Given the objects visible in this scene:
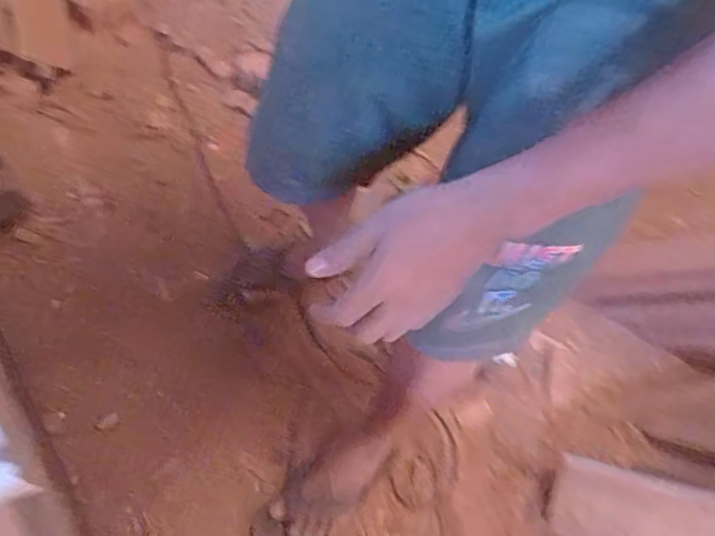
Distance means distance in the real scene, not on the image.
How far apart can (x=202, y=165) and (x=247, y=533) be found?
77.8 cm

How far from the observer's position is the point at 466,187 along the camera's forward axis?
41.2 centimetres

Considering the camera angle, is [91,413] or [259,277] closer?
[91,413]

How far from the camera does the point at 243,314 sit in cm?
109.9

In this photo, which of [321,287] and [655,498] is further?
[321,287]

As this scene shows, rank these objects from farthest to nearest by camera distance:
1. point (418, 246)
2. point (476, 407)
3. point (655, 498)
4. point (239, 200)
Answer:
point (239, 200) → point (476, 407) → point (655, 498) → point (418, 246)

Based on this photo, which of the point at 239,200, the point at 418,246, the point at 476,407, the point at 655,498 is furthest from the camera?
the point at 239,200

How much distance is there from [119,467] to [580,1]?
2.917ft

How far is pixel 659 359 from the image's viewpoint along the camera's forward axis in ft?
4.121

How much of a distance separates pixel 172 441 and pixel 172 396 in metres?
0.087

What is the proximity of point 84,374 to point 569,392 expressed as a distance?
3.083 ft

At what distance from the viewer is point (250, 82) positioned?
1.454m

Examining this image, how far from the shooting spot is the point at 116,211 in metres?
1.149

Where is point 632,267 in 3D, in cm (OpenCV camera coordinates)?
(54.8, 0.8, 132.4)

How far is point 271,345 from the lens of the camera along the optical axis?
41.93 inches

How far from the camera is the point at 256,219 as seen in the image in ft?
3.889

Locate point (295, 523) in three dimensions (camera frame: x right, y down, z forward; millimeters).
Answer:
(-101, 412, 883)

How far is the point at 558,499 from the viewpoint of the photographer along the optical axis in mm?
968

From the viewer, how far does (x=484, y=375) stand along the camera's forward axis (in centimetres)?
109.1

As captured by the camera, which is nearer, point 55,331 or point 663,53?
point 663,53

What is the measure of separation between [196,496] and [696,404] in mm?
953

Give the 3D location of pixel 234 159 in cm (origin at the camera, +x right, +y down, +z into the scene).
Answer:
(-27.9, -23.7, 126.3)

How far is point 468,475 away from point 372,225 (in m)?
0.736
